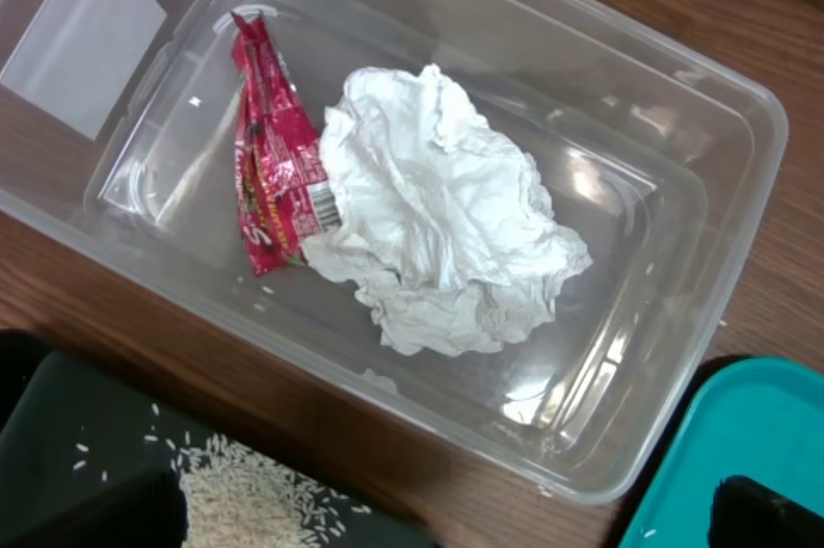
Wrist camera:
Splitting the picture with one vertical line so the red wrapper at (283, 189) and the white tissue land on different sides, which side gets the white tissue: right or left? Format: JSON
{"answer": "right"}
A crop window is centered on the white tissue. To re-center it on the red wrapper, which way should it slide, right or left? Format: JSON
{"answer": "left"}
